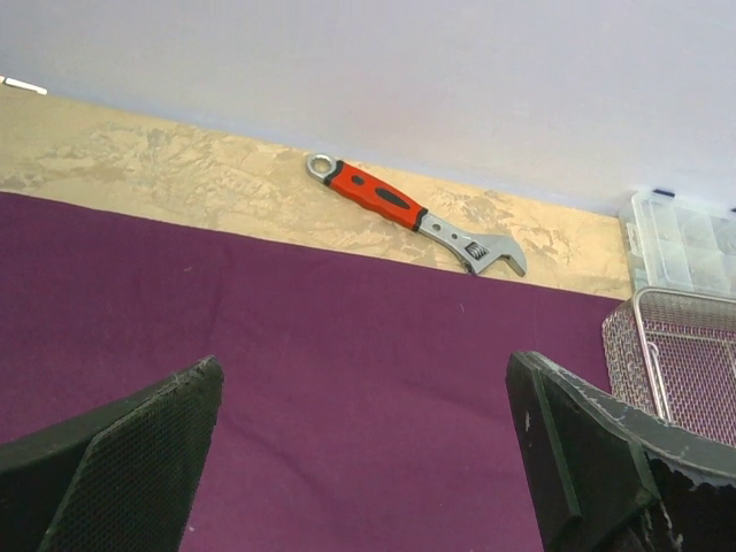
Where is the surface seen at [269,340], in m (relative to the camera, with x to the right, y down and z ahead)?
(-0.084, 0.056, 0.430)

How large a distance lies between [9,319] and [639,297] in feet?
1.770

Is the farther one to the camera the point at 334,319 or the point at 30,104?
the point at 30,104

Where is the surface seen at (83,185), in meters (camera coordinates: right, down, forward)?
(-0.257, -0.082, 0.462)

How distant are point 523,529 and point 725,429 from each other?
260 mm

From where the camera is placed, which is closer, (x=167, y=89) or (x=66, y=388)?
(x=66, y=388)

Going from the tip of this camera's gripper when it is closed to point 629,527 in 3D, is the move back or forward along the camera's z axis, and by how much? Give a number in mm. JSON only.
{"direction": "back", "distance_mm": 74}

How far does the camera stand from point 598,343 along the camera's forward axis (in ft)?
1.633

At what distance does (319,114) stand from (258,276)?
0.180 m

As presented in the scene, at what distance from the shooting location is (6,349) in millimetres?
386

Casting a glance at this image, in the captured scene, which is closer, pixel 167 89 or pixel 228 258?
pixel 228 258

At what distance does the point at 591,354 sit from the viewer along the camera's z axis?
0.490 meters

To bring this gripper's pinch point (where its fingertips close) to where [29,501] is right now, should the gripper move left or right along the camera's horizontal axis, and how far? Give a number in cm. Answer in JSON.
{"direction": "left", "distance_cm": 4.7}

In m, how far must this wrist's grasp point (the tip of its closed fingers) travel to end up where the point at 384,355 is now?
0.301

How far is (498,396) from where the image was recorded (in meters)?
0.450

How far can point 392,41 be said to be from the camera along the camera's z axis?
0.434 m

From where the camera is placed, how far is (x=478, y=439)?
0.428 metres

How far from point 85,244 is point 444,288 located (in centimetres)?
32.4

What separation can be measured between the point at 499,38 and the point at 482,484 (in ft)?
1.258

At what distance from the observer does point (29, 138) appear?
473 mm

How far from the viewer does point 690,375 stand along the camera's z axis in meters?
0.505

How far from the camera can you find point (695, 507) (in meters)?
0.058

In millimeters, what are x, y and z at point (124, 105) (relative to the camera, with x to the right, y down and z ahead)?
(-244, -172, 511)

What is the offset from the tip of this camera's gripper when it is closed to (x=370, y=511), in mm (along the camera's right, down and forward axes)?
(1, 159, 237)

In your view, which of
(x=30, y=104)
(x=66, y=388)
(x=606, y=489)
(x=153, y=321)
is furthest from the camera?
(x=30, y=104)

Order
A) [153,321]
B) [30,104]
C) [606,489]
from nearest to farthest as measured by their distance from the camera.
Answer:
[606,489] → [153,321] → [30,104]

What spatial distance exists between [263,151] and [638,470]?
0.501 m
